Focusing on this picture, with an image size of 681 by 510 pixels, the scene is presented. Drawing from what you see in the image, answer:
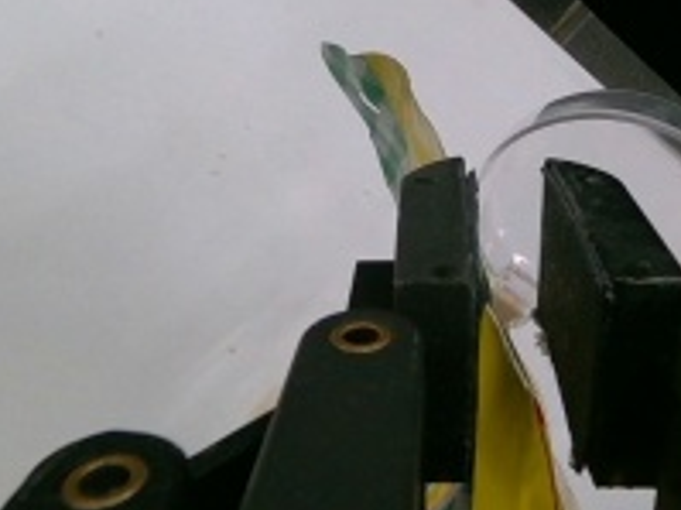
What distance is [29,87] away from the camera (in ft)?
1.04

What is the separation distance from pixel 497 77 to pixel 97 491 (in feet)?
1.29

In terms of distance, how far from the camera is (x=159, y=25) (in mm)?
352

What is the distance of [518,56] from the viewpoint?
17.07 inches

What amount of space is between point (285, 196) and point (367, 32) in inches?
4.57

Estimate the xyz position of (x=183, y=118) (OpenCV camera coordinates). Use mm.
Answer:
(-68, -61, 338)

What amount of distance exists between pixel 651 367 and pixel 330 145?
0.29 metres

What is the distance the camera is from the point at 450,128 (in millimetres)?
393

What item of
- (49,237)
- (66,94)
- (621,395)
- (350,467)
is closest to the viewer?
(350,467)

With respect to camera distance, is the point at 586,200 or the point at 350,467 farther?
the point at 586,200

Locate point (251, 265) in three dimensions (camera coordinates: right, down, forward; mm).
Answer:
(-36, 4, 322)

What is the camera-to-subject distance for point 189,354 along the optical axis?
300mm

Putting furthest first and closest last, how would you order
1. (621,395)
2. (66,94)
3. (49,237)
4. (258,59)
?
1. (258,59)
2. (66,94)
3. (49,237)
4. (621,395)

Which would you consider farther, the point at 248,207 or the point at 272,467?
the point at 248,207

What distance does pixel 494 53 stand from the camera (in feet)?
1.41

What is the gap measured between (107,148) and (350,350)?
270mm

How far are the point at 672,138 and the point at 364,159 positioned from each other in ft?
0.65

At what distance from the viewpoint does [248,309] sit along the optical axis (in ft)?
1.03

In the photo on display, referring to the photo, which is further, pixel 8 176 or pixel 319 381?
pixel 8 176

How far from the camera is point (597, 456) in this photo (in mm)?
83

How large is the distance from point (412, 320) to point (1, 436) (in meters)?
0.23

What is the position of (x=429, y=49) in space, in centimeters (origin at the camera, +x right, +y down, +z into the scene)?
(5.1, -11.5, 40.9)

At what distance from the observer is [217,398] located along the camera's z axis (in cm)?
29.6
